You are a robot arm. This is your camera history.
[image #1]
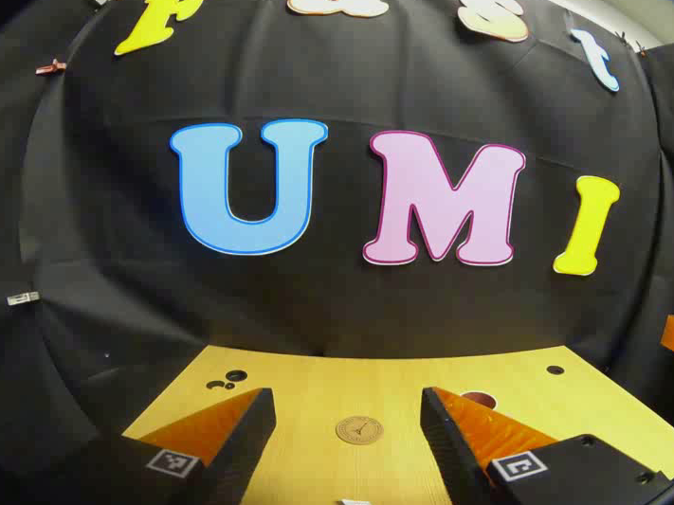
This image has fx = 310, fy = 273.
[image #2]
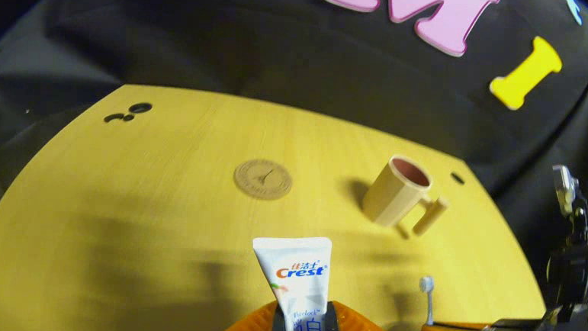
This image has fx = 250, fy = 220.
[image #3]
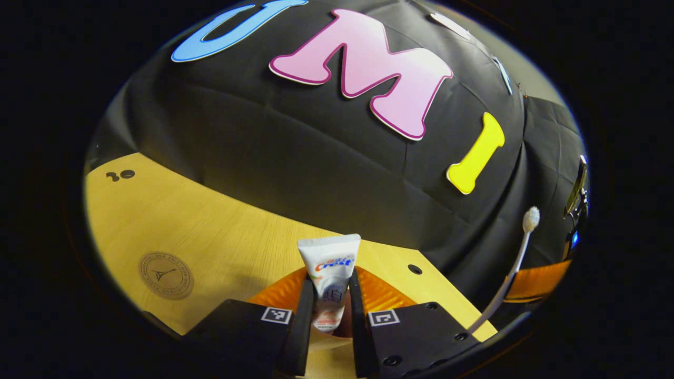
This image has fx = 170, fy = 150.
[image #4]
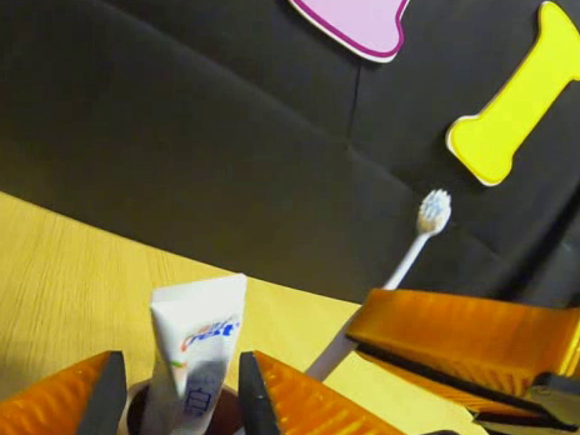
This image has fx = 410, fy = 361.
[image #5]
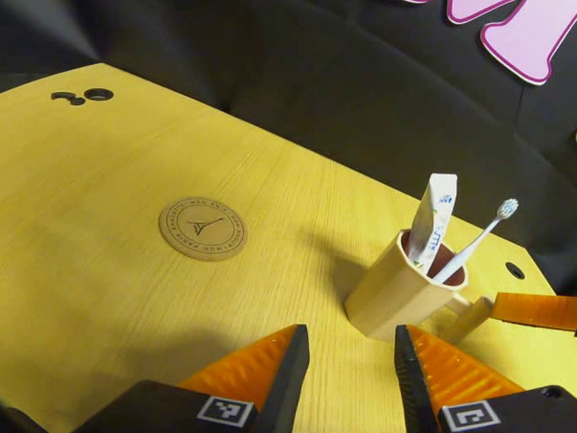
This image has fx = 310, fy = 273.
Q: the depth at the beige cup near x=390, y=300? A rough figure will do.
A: 24 cm
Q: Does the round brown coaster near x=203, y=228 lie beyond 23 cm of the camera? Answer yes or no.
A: Yes
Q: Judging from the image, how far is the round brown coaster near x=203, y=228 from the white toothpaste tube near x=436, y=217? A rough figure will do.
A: 22 cm
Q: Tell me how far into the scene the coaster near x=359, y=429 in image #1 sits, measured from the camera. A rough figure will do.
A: 49 cm
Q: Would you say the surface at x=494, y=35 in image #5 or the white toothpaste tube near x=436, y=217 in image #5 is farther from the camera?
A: The surface at x=494, y=35 in image #5
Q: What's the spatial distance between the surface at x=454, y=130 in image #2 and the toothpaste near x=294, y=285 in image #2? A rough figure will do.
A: 71 cm
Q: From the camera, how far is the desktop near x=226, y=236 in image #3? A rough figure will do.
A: 25 cm
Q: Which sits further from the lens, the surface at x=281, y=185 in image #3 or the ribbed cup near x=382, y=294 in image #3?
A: The surface at x=281, y=185 in image #3
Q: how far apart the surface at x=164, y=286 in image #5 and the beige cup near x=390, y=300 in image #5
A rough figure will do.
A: 19 cm
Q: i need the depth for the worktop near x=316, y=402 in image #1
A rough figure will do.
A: 56 cm
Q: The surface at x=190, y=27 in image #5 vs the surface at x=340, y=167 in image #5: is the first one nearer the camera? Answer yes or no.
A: Yes
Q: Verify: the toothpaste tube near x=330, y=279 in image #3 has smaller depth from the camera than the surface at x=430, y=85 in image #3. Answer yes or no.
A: Yes
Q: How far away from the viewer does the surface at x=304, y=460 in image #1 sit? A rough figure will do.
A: 40 cm
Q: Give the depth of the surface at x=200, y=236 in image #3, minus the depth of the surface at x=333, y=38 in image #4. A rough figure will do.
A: -13 cm
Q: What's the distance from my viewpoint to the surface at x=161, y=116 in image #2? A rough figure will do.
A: 43 cm
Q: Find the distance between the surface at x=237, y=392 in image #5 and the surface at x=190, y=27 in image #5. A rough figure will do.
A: 53 cm
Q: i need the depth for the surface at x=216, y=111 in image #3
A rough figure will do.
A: 24 cm
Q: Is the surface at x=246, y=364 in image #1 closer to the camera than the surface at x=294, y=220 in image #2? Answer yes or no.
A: No
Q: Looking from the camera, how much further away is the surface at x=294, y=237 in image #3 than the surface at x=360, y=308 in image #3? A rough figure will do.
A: 27 cm
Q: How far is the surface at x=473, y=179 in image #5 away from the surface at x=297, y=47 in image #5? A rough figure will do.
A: 41 cm
